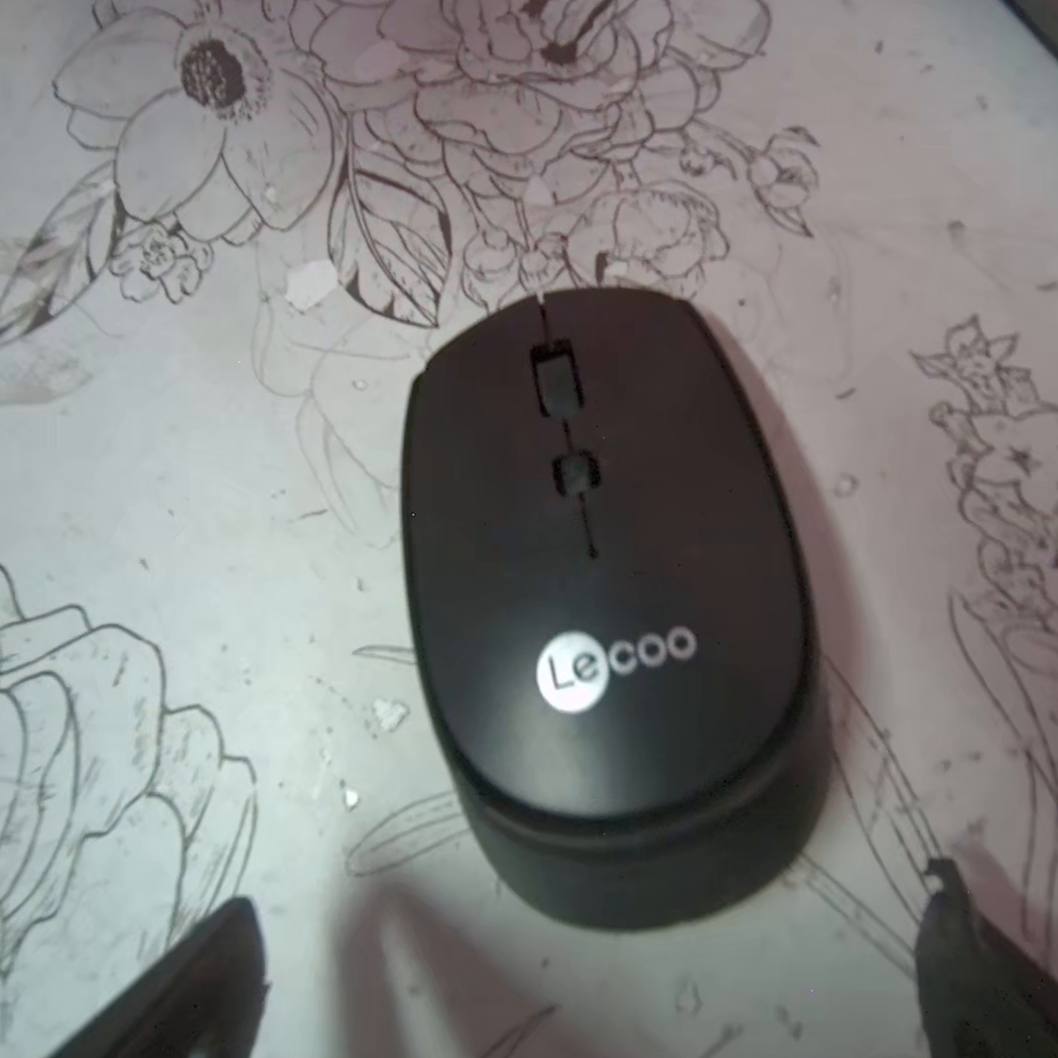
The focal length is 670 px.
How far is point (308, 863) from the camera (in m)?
0.11
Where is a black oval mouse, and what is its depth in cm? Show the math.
Position in the image: (603, 592)
Edges: (537, 297), (680, 923)
Apparent size = sqrt((680 - 537)^2 + (923 - 297)^2) = 642 px
Physical size ≈ 9.5 cm
Depth = focal length * physical size / apparent size = 670 * 9.5 / 642 = 9.9 cm
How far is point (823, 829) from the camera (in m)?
0.11
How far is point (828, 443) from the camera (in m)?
0.12
